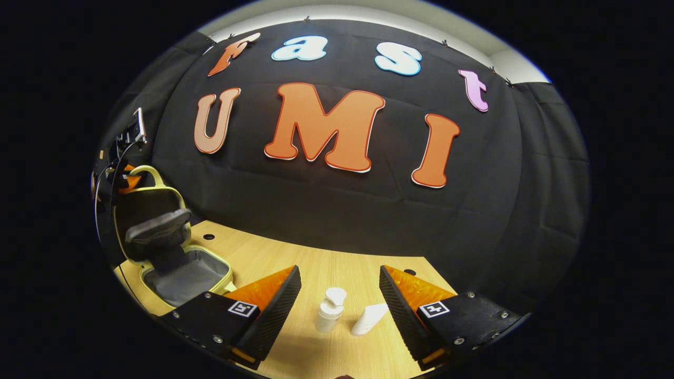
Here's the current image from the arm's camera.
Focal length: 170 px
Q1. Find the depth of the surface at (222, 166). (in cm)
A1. 53.9 cm

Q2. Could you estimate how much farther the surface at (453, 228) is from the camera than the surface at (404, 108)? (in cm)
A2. 12.0 cm

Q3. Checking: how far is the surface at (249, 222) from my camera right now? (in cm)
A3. 62.3 cm

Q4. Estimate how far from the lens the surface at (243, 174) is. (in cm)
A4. 54.9 cm

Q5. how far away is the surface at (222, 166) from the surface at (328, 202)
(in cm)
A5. 44.9 cm

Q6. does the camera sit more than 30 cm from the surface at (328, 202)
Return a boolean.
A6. True

